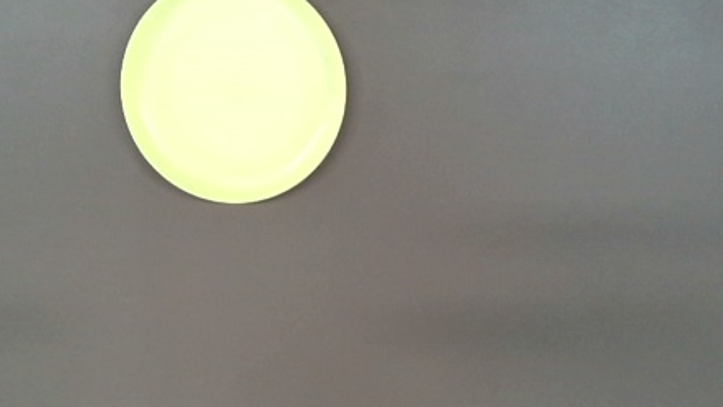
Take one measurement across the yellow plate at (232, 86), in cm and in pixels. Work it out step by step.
True size ~ 18.9 cm
Opposite edges: (119, 88), (346, 88)
Size in pixels = 346 - 119 = 227 px
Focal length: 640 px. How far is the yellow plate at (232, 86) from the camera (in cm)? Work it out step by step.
Depth = focal length * true size / size in pixels = 640 * 18.9 / 227 = 53.3 cm
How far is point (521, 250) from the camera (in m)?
0.583
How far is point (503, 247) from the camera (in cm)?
58.2
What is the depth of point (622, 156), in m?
0.560
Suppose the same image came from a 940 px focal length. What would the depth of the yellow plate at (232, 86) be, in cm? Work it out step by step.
Depth = focal length * true size / size in pixels = 940 * 18.9 / 227 = 78.3 cm
